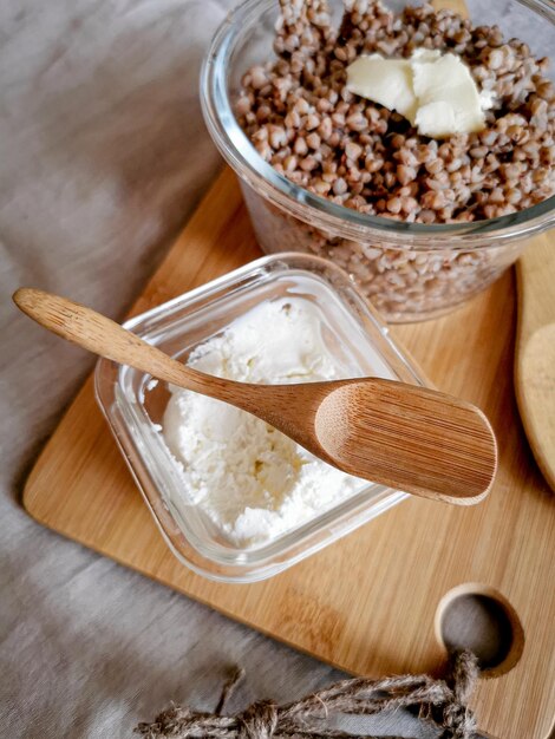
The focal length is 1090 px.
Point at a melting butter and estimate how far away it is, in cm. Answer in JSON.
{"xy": [423, 91], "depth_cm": 40.9}
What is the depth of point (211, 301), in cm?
44.6
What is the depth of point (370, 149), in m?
0.41
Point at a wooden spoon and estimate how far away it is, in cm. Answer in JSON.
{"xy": [318, 412], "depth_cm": 38.1}
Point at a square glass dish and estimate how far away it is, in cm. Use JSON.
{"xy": [191, 332], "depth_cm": 44.7}
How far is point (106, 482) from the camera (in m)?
0.43
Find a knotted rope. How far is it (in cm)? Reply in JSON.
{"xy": [333, 704], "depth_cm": 40.1}
